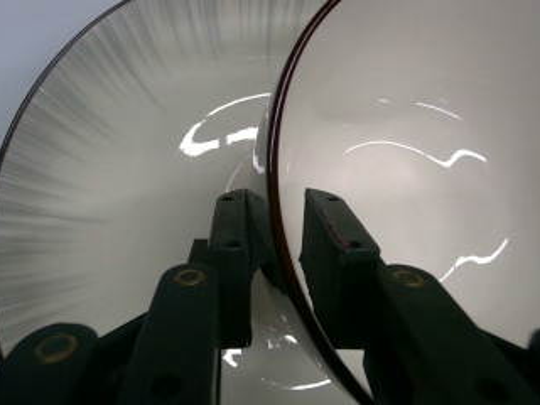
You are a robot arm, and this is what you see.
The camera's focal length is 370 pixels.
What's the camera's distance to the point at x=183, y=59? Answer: About 13.1 cm
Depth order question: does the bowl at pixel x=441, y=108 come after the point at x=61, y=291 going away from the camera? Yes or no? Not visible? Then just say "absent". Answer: Yes
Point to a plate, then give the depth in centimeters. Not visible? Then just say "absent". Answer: x=103, y=169, 12.3 cm
